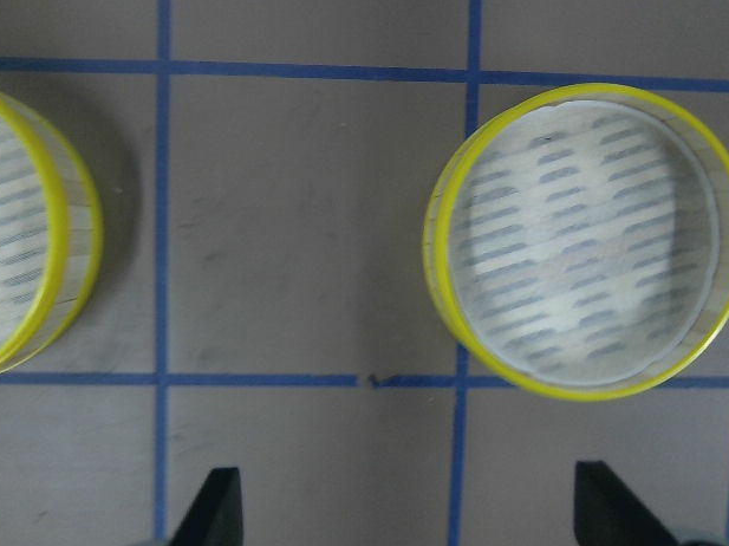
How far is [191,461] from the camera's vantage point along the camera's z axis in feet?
1.437

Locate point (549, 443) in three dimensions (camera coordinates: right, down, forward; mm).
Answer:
(153, 141, 450)

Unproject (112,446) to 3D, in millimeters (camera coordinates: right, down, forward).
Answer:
(-200, 137, 435)

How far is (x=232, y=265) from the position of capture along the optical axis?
42.6 cm

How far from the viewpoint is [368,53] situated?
41.6cm

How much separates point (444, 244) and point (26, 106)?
0.319m

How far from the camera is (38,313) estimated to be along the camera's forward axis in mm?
366

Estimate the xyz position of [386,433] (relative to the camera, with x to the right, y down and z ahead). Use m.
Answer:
(0.018, 0.130, 0.443)

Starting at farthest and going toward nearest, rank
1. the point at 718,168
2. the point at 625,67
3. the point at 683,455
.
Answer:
the point at 683,455 → the point at 625,67 → the point at 718,168

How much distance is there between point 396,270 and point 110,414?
0.253 metres

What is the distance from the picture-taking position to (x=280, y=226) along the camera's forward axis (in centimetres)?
42.5

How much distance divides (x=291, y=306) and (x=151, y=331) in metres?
0.110

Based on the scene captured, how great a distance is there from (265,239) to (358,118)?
11.8 cm

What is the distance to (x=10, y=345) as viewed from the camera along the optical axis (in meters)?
0.363

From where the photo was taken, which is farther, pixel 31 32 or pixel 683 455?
pixel 683 455

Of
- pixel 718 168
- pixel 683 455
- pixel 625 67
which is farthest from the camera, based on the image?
pixel 683 455

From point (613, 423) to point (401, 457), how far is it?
0.178 m

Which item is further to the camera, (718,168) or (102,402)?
(102,402)

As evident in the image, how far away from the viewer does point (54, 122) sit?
1.351 ft

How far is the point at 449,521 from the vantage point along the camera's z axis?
451 millimetres

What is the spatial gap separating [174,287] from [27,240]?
0.106m

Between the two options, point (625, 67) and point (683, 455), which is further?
point (683, 455)

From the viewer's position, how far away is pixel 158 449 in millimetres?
436
